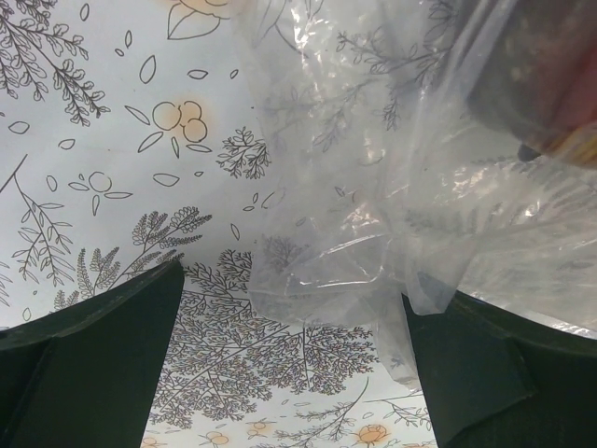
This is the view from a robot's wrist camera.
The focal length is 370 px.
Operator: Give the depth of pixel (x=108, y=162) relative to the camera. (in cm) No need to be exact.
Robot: Around 13 centimetres.
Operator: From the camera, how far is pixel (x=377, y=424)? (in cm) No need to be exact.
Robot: About 21 centimetres from the camera.
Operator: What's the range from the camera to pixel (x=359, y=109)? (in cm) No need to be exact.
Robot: Maybe 12 centimetres.
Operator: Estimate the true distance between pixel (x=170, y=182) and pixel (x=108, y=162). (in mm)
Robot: Roughly 22 millimetres.
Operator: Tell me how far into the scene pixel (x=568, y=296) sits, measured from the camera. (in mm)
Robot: Approximately 157 millimetres.
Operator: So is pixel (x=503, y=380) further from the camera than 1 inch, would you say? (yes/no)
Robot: yes
